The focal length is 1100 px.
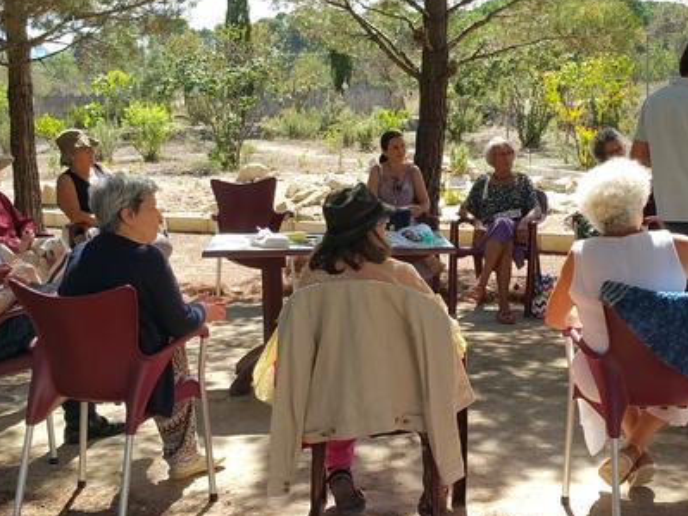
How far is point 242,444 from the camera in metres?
4.28

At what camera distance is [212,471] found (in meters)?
3.67

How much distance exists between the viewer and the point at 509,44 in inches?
328

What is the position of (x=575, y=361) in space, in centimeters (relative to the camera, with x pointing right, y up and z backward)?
(73, -33, -348)

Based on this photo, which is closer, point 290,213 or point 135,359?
point 135,359

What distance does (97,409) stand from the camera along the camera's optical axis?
15.0ft

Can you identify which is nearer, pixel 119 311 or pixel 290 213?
pixel 119 311

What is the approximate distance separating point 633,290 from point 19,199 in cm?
601

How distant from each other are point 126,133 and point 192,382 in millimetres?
16594

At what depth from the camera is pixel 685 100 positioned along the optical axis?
14.3 ft

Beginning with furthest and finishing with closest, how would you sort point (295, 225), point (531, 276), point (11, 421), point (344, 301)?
point (295, 225) > point (531, 276) > point (11, 421) > point (344, 301)

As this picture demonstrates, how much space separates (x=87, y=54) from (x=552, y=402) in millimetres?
5245

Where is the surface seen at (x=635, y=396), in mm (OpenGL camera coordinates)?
(847, -401, -3171)

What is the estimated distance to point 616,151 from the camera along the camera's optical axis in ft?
19.8

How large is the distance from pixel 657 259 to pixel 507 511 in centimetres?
92

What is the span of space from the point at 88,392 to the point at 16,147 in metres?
5.06

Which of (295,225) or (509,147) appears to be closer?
(509,147)

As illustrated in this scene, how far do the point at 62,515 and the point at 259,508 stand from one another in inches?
24.7

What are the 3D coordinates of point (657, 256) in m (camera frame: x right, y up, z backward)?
(0.95, 0.01, -3.31)

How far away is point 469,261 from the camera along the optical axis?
870 cm

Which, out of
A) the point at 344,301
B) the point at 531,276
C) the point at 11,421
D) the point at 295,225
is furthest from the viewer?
the point at 295,225

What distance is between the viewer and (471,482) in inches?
148

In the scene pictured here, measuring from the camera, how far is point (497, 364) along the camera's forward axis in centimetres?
536
